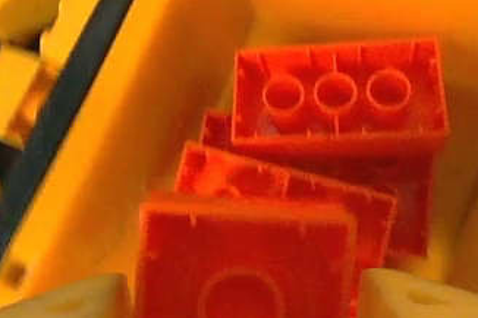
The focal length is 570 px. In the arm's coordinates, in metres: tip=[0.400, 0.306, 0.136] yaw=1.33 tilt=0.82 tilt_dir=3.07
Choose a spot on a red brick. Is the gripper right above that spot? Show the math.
Red brick: at (241, 242)
Going straight down, the gripper lands at: (244, 298)
Gap right in the picture ≈ 0.001 m
Gap up in the picture ≈ 0.008 m
Picture right, in the arm's axes = (cos(yaw), sin(yaw)) = (cos(1.33), sin(1.33)) = (0.238, 0.971)
Picture up, in the arm's axes = (-sin(yaw), cos(yaw)) = (-0.971, 0.238)
Move = gap right × picture right + gap up × picture up = 0.001 × (0.238, 0.971) + 0.008 × (-0.971, 0.238) = (-0.008, 0.003) m
New position = tip + move = (0.400, 0.306) + (-0.008, 0.003) = (0.392, 0.309) m
Distance to move = √((-0.008)² + 0.003²) = 0.009 m
Lined up (within 0.02 m)? 0.009 < 0.02, so yes
